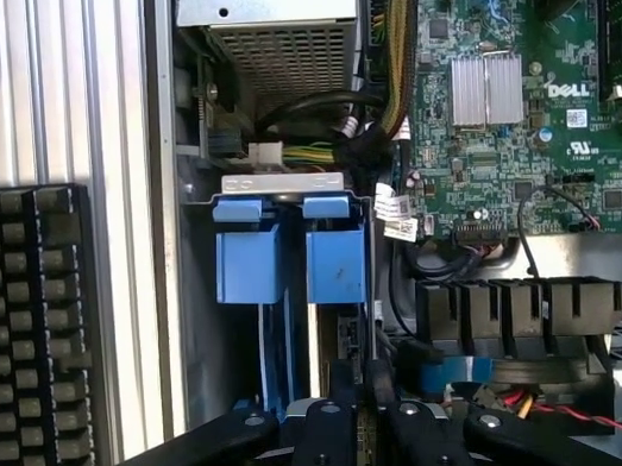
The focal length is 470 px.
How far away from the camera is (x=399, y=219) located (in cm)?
24.4

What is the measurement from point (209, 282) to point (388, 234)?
3.95 inches

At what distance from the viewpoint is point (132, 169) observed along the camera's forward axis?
13.43 inches

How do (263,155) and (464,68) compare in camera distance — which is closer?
(263,155)

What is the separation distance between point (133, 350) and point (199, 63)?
9.41 inches

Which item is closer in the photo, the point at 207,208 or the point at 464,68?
the point at 207,208

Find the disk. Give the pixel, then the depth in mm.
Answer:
(334, 259), 172 mm

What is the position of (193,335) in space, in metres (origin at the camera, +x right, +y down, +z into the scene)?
(-0.043, 0.038, 0.173)

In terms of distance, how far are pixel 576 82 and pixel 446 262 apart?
144mm

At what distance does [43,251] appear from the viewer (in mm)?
315

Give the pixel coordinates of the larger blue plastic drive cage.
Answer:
[251,252]

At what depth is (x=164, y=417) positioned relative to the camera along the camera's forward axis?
1.141 ft

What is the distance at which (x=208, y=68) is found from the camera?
7.52 inches

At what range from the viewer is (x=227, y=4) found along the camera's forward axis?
16.1 centimetres

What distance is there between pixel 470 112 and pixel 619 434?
0.639 feet

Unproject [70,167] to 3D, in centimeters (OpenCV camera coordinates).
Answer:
(-17.4, -4.8, 34.3)

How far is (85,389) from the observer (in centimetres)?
32.1

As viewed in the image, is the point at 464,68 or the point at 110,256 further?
the point at 110,256

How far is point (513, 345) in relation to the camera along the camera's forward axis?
0.23 meters

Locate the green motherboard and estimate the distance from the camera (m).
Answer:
(561, 95), 0.297 m
